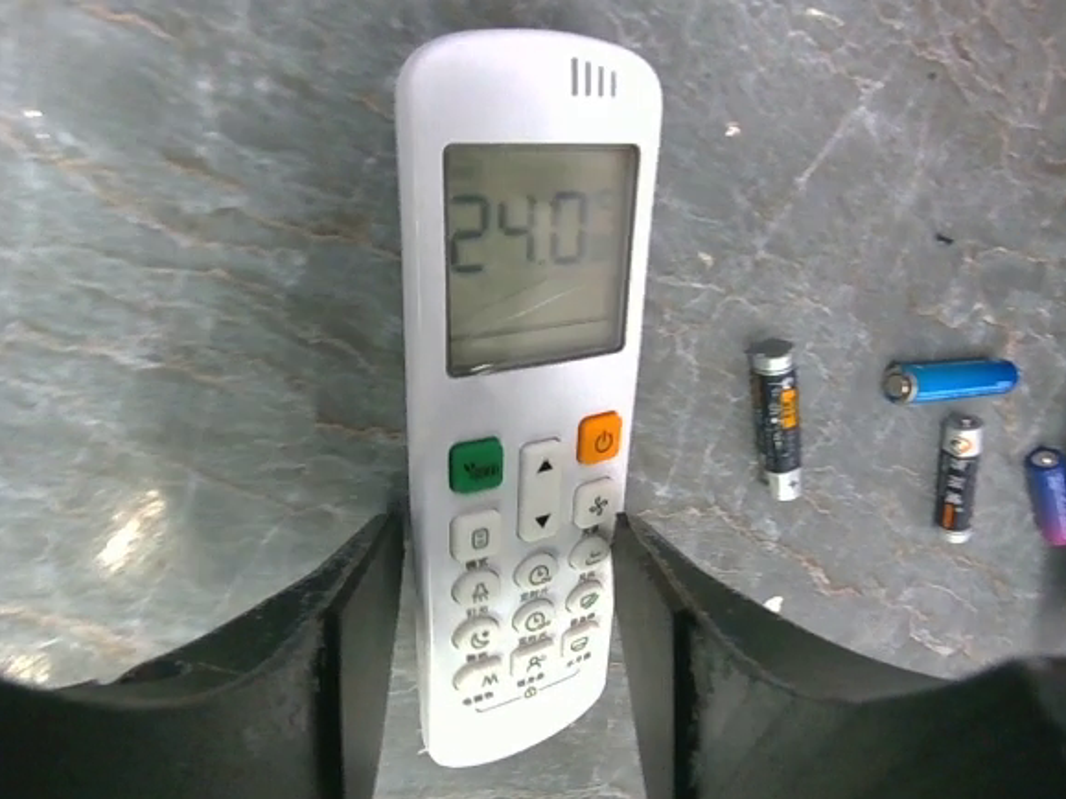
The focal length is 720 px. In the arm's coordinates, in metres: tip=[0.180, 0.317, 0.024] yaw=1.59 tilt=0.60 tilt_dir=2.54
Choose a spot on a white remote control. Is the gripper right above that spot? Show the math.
White remote control: pixel (525, 127)
Spot straight below the gripper: (505, 531)
Gap right in the picture ≈ 0.000 m
Gap up in the picture ≈ 0.077 m
Picture right, in the arm's axes = (cos(yaw), sin(yaw)) = (cos(1.59), sin(1.59)) = (-0.019, 1.000)
Picture up, in the arm's axes = (-sin(yaw), cos(yaw)) = (-1.000, -0.019)
Move = gap right · picture right + gap up · picture up = 0.000 · (-0.019, 1.000) + 0.077 · (-1.000, -0.019) = (-0.077, -0.001) m
Goal = tip + move = (0.180, 0.317) + (-0.077, -0.001) = (0.103, 0.316) m
Length of the move = √((-0.077)² + (-0.001)²) = 0.077 m
Lined up (within 0.02 m)? 0.077 ≥ 0.02, so no
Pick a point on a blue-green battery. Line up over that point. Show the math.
Blue-green battery: pixel (958, 378)
Spot straight below the gripper: (505, 531)
Gap right in the picture ≈ 0.133 m
Gap up in the picture ≈ 0.014 m
Picture right, in the arm's axes = (cos(yaw), sin(yaw)) = (cos(1.59), sin(1.59)) = (-0.019, 1.000)
Picture up, in the arm's axes = (-sin(yaw), cos(yaw)) = (-1.000, -0.019)
Move = gap right · picture right + gap up · picture up = 0.133 · (-0.019, 1.000) + 0.014 · (-1.000, -0.019) = (-0.017, 0.133) m
Goal = tip + move = (0.180, 0.317) + (-0.017, 0.133) = (0.163, 0.450) m
Length of the move = √((-0.017)² + 0.133²) = 0.134 m
Lined up already (within 0.02 m)? 0.134 ≥ 0.02, so no
